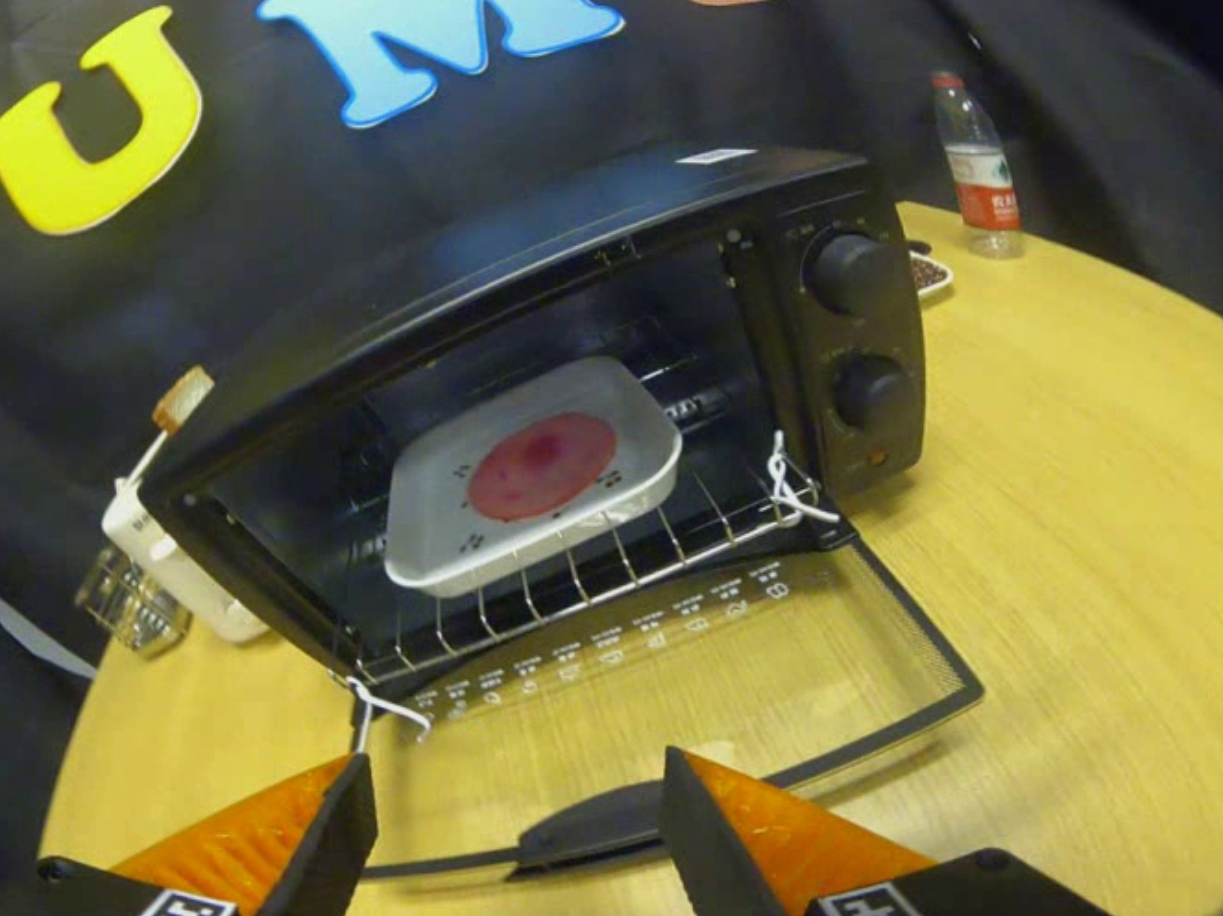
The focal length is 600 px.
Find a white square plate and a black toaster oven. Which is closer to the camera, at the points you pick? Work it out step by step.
White square plate: pixel (436, 519), depth ≈ 28.9 cm
Black toaster oven: pixel (621, 242), depth ≈ 17.3 cm
Comparison: 17.3 < 28.9
Answer: black toaster oven
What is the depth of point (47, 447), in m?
0.581
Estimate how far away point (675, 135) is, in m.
0.526
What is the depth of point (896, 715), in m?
0.187
